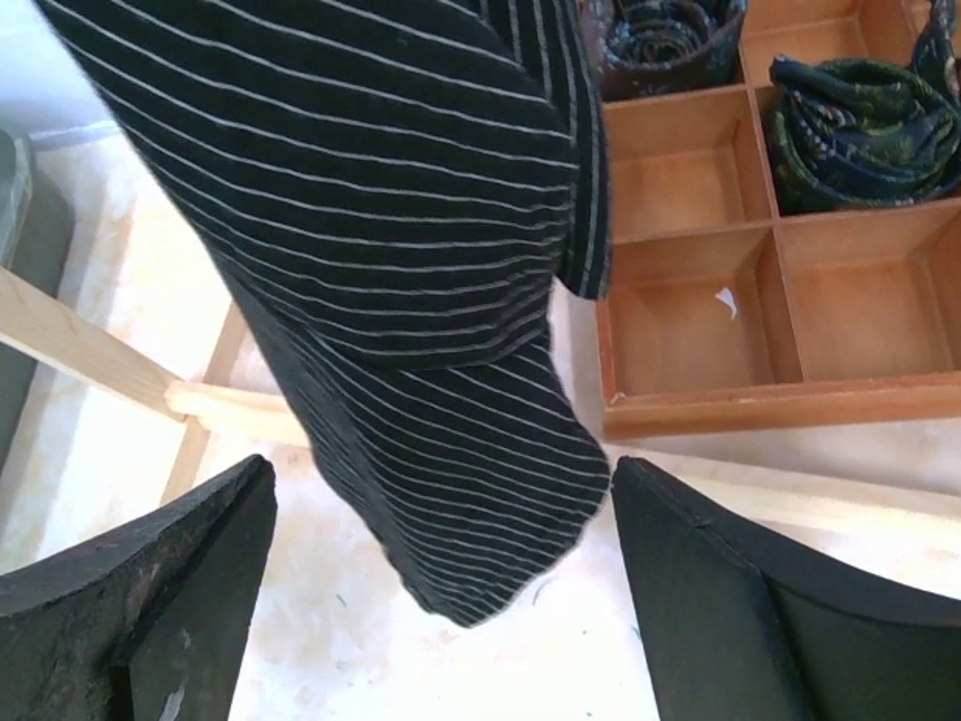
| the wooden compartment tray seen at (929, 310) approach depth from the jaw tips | 6 inches |
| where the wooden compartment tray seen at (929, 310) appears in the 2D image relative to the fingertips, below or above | above |
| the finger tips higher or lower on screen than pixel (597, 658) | higher |
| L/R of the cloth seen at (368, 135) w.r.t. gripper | left |
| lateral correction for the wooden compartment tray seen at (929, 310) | right by 9 inches |
